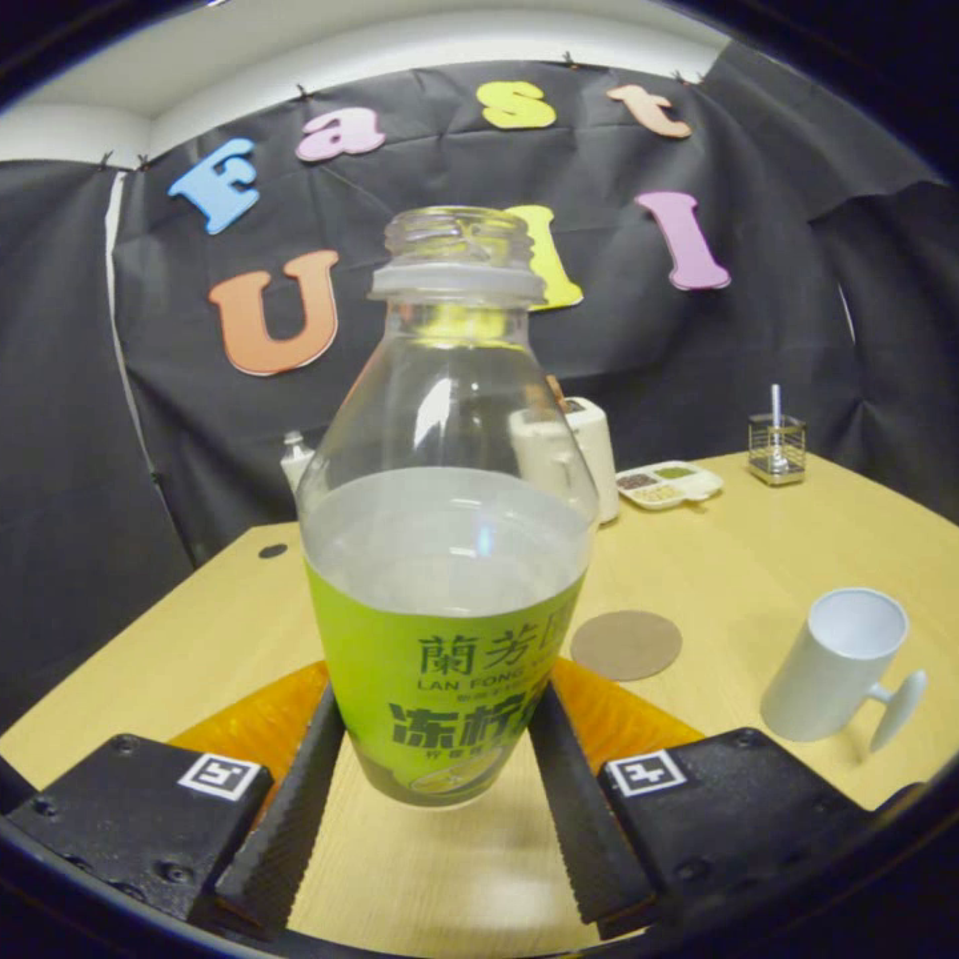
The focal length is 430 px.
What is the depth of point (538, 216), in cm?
70.4
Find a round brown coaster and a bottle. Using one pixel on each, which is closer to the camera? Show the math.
Round brown coaster: pixel (625, 643), depth ≈ 31.3 cm
Bottle: pixel (448, 530), depth ≈ 7.4 cm
Comparison: 7.4 < 31.3
Answer: bottle
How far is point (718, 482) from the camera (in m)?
0.551
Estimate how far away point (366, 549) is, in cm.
7.5
